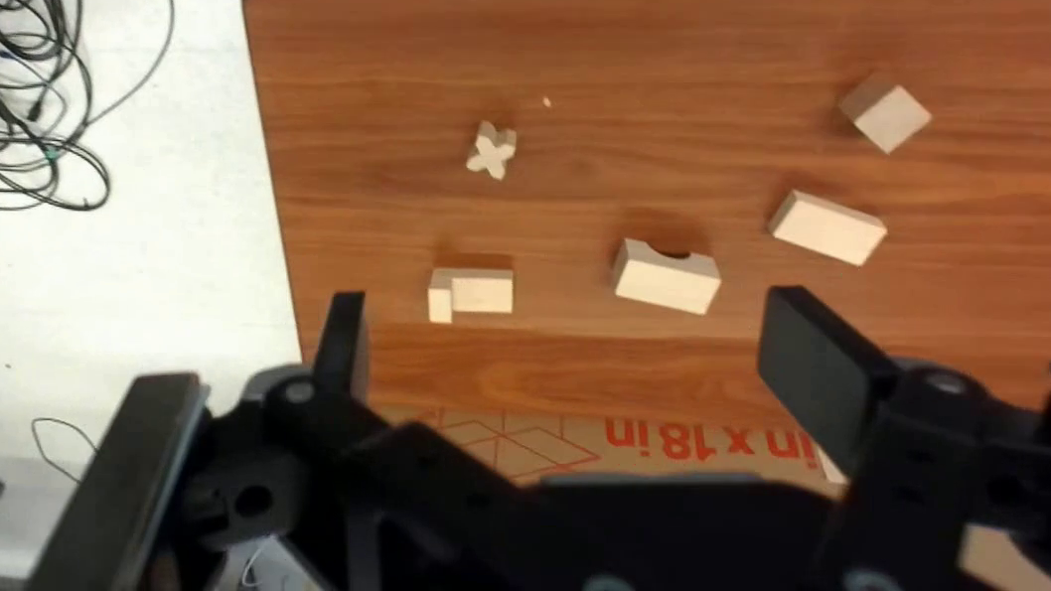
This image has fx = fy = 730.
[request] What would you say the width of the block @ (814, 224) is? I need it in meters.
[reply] Somewhere near 0.034 m.
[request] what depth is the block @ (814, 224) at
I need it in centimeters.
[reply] It's 46.2 cm away.
